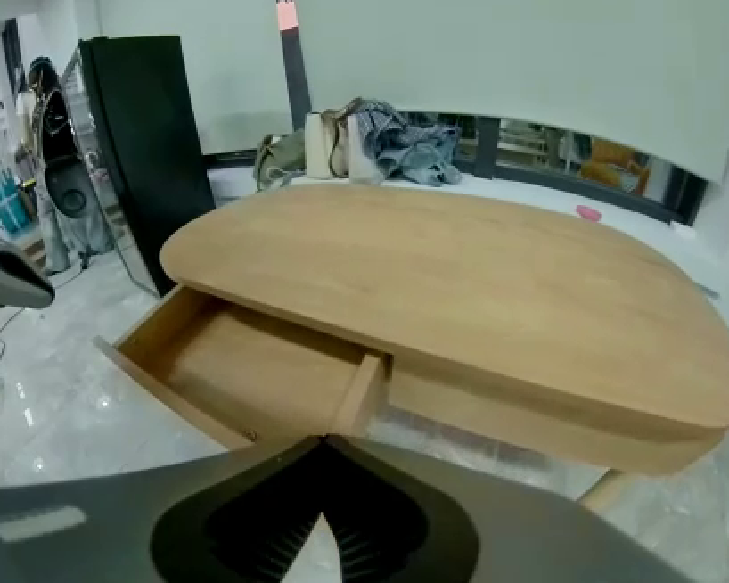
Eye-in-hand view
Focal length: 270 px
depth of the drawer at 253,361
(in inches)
In camera coordinates, the drawer at 253,361 has a depth of 13.1in.
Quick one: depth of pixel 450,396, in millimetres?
The camera is separated from pixel 450,396 by 259mm.
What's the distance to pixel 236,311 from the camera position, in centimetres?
Pixel 236,311 has a depth from the camera of 40.8cm.
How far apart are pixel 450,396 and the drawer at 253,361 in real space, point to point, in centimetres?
Pixel 450,396 and the drawer at 253,361 are 24.7cm apart.
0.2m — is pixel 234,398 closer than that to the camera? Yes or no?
no
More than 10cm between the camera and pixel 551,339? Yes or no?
yes
